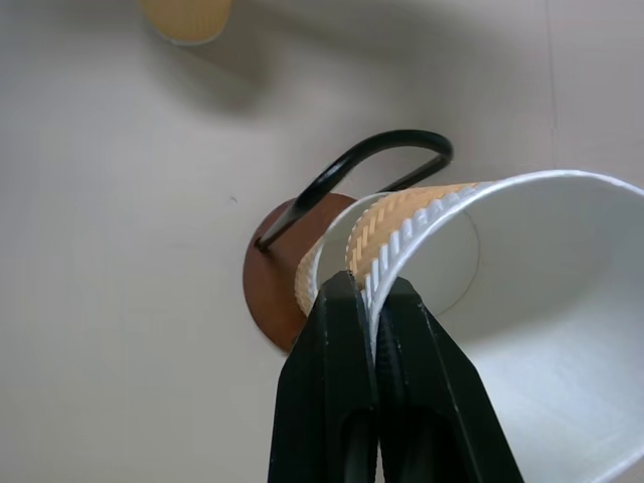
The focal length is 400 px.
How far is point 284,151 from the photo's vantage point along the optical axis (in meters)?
0.263

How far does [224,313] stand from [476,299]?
0.490 feet

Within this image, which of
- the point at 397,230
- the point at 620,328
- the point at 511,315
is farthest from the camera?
the point at 511,315

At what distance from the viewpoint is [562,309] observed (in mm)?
117

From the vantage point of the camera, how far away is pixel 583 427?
0.323ft

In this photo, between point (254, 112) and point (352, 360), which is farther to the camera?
point (254, 112)

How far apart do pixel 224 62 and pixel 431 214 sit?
0.231 meters

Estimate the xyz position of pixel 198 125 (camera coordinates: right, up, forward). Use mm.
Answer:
(-74, 72, 250)

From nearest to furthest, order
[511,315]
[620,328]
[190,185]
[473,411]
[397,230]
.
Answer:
[473,411], [397,230], [620,328], [511,315], [190,185]

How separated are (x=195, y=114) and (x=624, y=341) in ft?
0.789

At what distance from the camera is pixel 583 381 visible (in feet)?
0.344

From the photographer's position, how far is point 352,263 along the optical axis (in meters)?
0.101

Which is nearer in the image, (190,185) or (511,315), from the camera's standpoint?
(511,315)

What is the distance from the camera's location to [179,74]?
0.825 feet

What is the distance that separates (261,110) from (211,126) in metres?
0.034

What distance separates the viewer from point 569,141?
13.24 inches

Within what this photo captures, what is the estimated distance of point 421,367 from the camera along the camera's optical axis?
0.063 m

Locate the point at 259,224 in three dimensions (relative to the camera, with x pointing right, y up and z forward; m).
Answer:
(-0.036, 0.009, 0.253)

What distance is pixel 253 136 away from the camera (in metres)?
0.259

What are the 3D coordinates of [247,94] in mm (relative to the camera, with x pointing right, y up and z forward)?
(-45, 96, 261)

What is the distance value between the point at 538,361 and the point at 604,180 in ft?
0.218

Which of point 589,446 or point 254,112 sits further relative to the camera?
point 254,112
